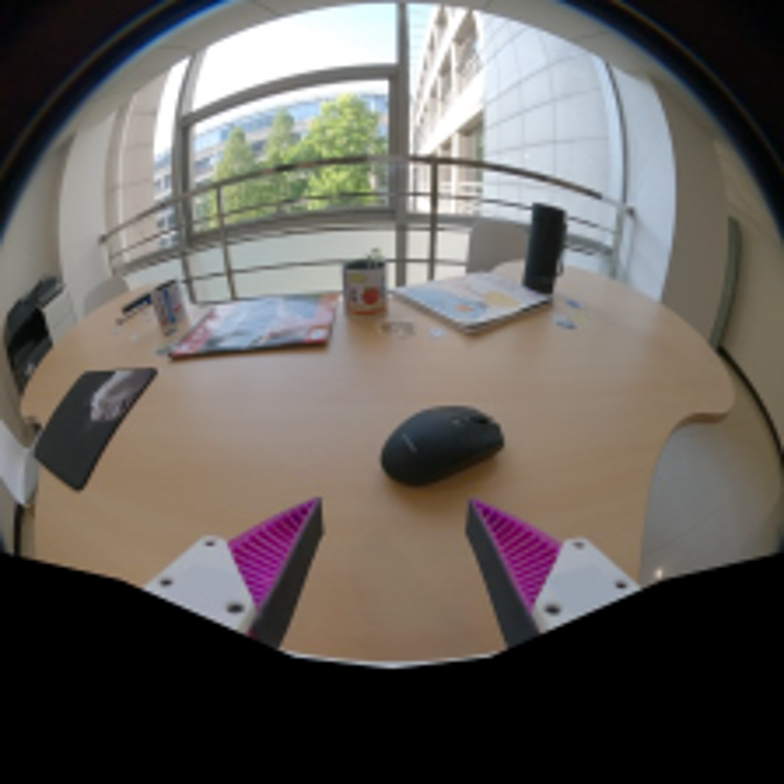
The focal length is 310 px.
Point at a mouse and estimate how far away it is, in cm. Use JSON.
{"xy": [432, 446], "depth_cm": 23.2}
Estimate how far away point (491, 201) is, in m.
1.453
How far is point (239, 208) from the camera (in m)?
1.481
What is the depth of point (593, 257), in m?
1.658
